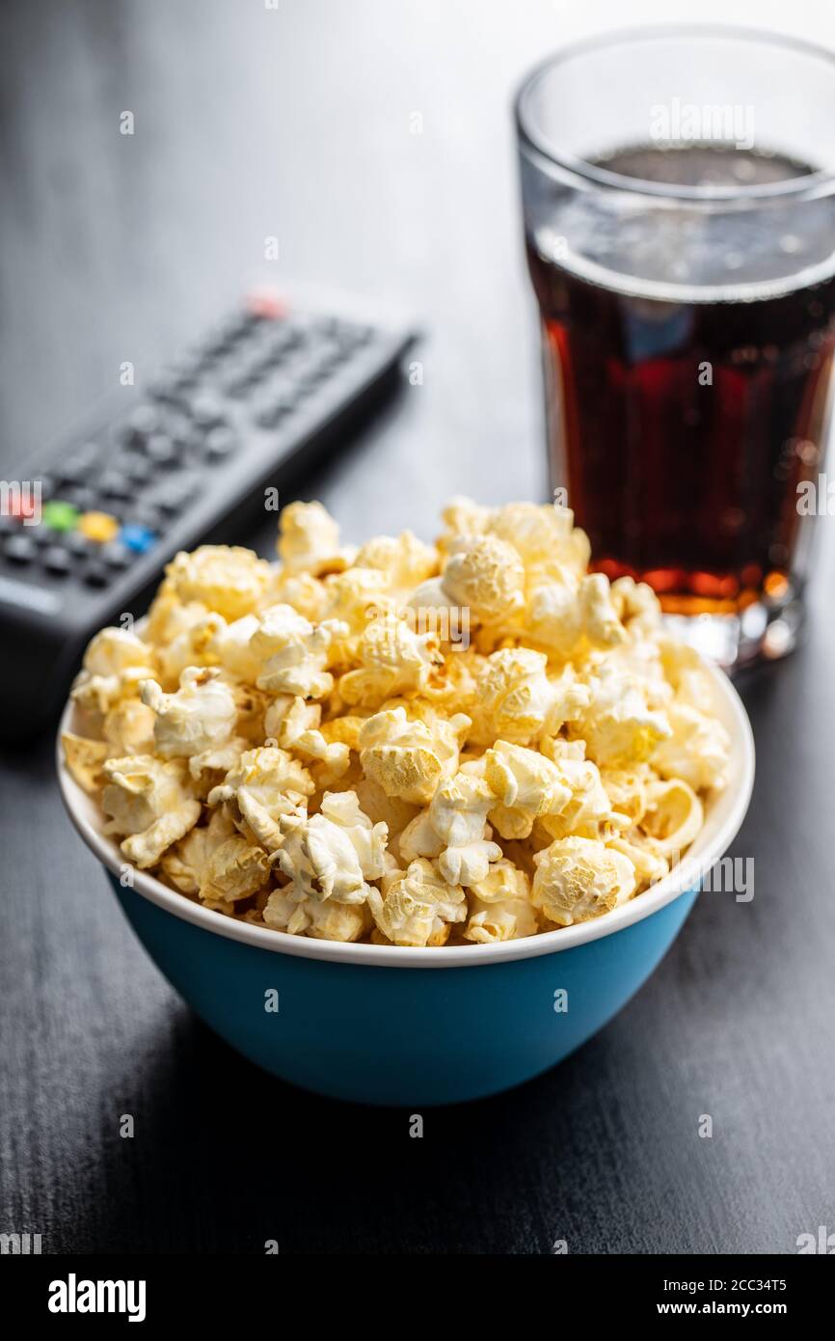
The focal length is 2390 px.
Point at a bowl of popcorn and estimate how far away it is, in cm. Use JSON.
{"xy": [406, 794], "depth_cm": 49.8}
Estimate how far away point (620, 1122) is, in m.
0.548
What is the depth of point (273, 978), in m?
0.502
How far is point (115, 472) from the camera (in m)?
0.716
